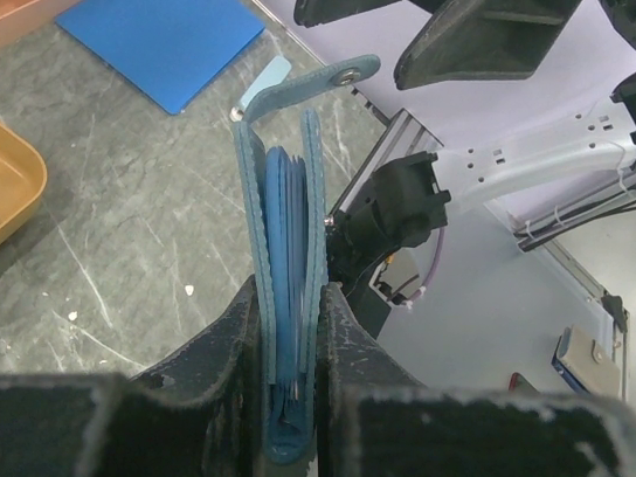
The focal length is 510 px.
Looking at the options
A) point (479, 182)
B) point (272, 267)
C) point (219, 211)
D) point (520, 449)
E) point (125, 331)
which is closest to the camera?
point (520, 449)

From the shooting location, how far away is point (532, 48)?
192mm

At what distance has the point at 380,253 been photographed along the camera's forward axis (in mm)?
585

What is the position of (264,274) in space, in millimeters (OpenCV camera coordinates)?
(-11, 7, 104)

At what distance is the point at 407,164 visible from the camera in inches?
21.02

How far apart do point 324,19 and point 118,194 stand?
379mm

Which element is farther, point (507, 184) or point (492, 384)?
point (492, 384)

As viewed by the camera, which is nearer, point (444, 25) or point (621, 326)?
point (444, 25)

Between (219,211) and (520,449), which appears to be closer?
(520,449)

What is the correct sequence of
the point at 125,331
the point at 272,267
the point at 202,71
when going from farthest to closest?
the point at 202,71
the point at 125,331
the point at 272,267

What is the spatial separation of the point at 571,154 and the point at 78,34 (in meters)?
0.53

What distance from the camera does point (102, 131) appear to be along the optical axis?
51.5 cm

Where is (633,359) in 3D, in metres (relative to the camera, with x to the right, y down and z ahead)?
(0.723, 0.277, 1.152)

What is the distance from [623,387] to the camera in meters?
0.81

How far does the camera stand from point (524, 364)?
0.72m

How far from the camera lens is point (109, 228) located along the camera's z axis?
47.8cm

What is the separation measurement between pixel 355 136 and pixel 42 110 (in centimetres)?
40.8

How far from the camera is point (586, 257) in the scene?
1005 millimetres

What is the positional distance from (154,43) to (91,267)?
0.956 feet

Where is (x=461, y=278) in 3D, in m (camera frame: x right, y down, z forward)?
(0.206, 0.057, 0.725)

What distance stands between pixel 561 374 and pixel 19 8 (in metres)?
0.82

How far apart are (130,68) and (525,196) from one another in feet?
2.05

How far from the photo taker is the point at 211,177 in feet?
1.85
